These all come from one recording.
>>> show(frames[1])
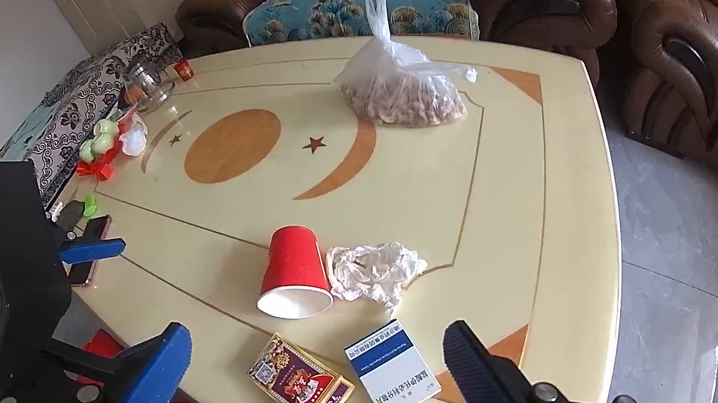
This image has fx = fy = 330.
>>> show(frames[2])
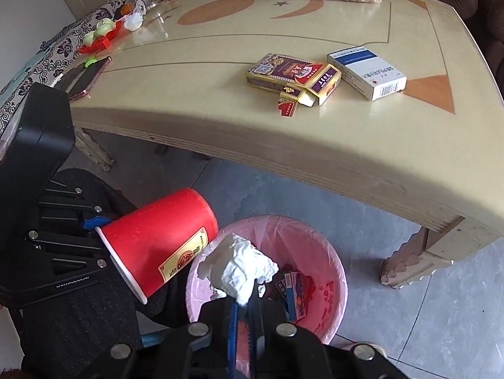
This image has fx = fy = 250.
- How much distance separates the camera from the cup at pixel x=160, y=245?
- Approx. 167 mm.
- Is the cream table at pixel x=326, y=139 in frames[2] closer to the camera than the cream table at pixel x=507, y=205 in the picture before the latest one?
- Yes.
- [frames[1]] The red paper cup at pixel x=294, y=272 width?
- Approx. 65 mm.
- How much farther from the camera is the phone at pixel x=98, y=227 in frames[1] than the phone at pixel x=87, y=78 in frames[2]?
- 123 mm.
